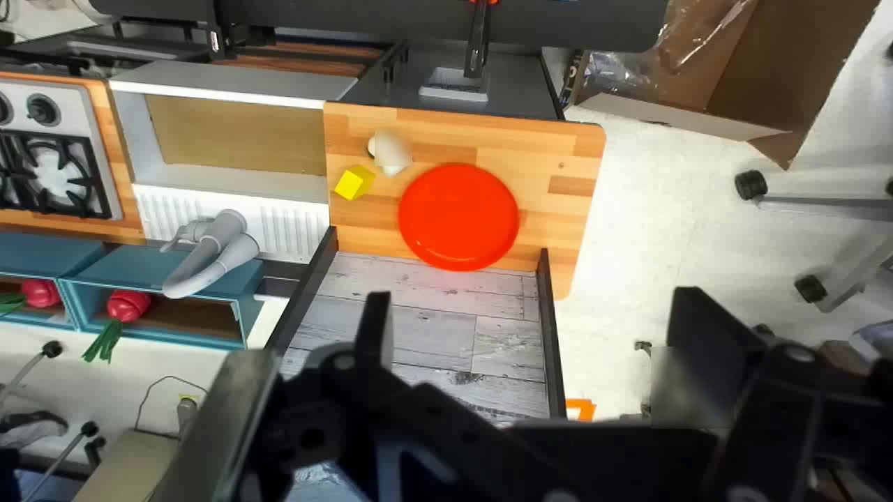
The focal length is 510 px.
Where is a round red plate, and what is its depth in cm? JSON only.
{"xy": [459, 217], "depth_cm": 77.4}
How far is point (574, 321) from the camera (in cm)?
148.8
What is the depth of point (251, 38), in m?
0.56
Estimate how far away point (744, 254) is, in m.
1.32
